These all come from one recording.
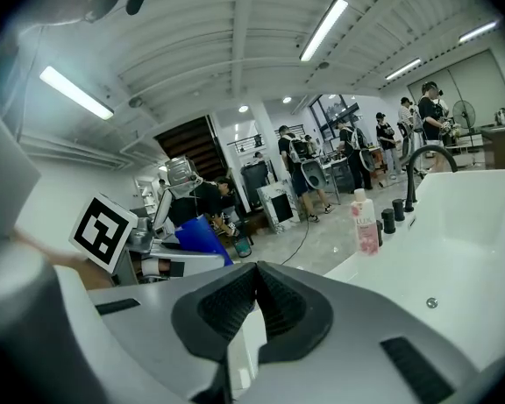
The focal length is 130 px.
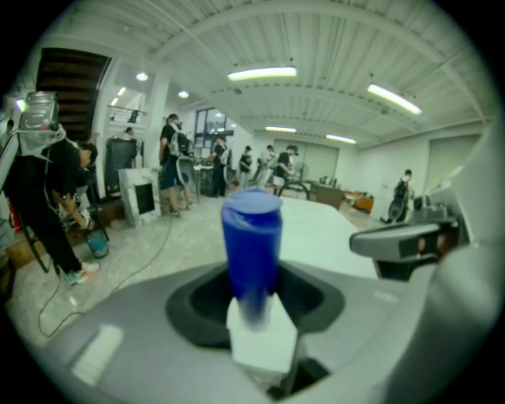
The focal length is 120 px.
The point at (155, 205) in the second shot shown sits 5 ft from the camera.
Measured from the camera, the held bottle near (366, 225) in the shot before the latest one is 1 ft away.
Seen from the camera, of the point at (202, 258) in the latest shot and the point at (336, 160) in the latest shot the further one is the point at (336, 160) in the latest shot.
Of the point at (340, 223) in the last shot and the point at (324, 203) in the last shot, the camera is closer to the point at (340, 223) in the last shot.
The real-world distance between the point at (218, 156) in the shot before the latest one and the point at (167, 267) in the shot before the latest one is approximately 12 ft.
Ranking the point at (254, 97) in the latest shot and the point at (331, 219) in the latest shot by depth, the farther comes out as the point at (254, 97) in the latest shot.
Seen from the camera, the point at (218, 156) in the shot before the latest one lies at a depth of 11 ft.
